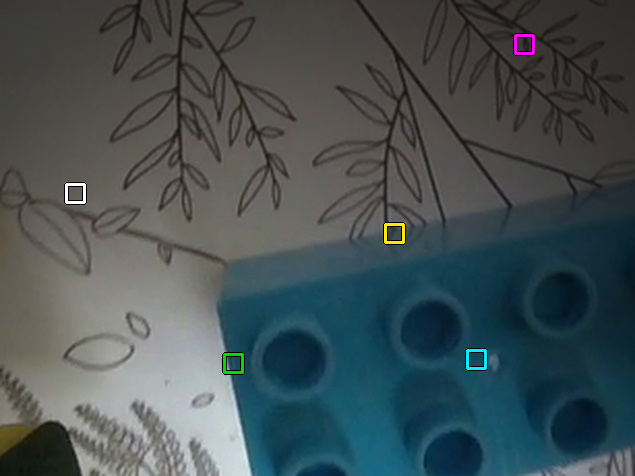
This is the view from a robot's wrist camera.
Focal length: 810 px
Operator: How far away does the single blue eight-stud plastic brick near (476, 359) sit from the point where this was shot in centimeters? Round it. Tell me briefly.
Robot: The camera is 10 centimetres from the single blue eight-stud plastic brick near (476, 359).
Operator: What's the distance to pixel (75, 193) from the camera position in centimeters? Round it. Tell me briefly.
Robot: About 11 centimetres.
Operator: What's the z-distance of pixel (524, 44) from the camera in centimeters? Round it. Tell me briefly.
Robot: Pixel (524, 44) sits about 11 centimetres away.
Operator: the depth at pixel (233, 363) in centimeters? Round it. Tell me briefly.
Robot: 10 centimetres or so.
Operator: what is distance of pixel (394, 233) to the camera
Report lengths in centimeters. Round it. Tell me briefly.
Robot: Somewhere near 11 centimetres.
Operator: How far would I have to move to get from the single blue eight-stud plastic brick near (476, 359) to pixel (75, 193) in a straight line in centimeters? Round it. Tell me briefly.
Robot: That's roughly 6 centimetres.
